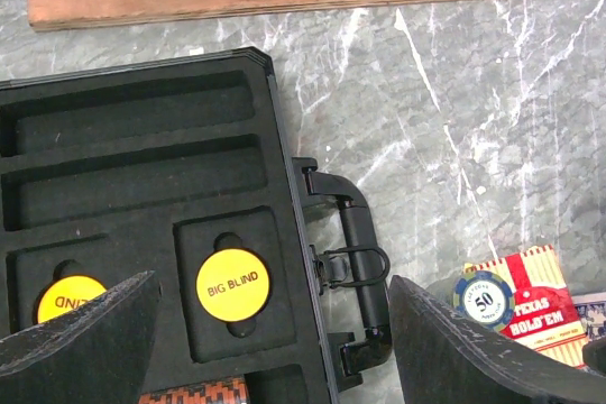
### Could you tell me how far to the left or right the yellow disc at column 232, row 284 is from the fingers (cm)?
3.5 left

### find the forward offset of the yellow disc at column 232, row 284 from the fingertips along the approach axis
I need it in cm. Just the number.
9.4

